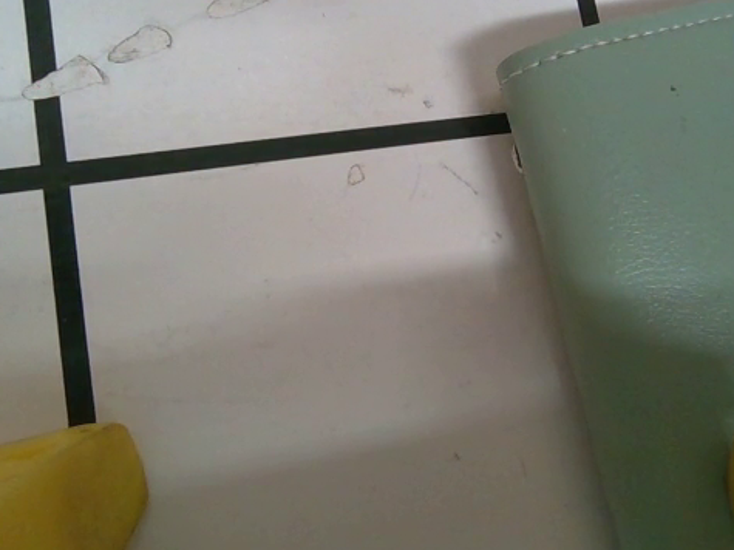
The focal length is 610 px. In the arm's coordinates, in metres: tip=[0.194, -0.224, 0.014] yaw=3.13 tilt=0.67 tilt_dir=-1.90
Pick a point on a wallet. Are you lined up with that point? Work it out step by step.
Wallet: at (720, 175)
Spot straight below the gripper: (415, 441)
Error right in the image ≈ 0.045 m
Error up in the image ≈ 0.044 m
Image right, in the arm's axes = (cos(yaw), sin(yaw)) = (cos(3.13), sin(3.13)) = (-1.000, 0.012)
Image up, in the arm's axes = (-sin(yaw), cos(yaw)) = (-0.012, -1.000)
Move = error right × image right + error up × image up = 0.045 × (-1.000, 0.012) + 0.044 × (-0.012, -1.000) = (-0.046, -0.043) m
New position = tip + move = (0.194, -0.224) + (-0.046, -0.043) = (0.148, -0.267) m
Length of the move = √((-0.046)² + (-0.043)²) = 0.063 m
Lined up (within 0.02 m)? 0.063 ≥ 0.02, so no
